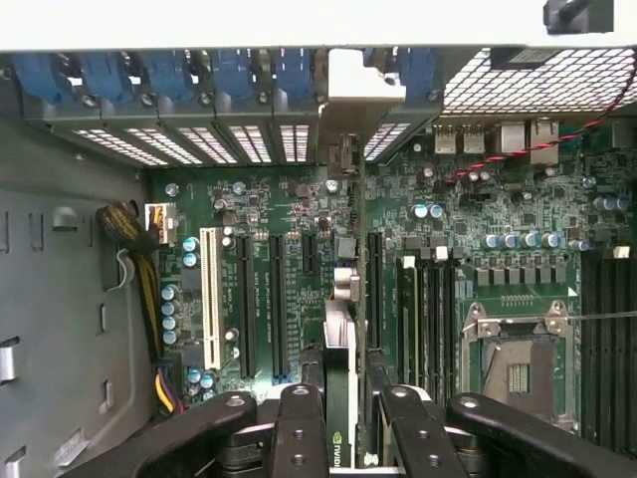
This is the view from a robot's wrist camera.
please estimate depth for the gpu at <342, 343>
137 millimetres
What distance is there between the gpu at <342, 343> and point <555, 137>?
183 millimetres
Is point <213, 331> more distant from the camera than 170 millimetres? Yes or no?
Yes
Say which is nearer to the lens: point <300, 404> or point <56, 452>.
Point <300, 404>
